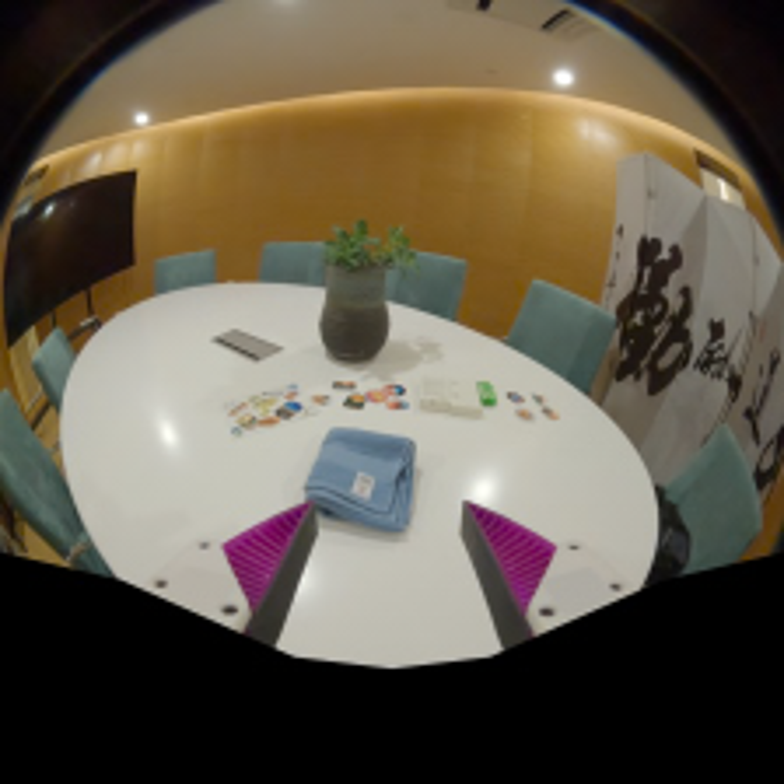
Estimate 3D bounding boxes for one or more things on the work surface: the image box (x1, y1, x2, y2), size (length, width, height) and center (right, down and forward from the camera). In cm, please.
folded blue towel: [304, 427, 416, 532]; [16.6, 15.6, 5.9]; [-4.5, 14.5, 49.1] cm

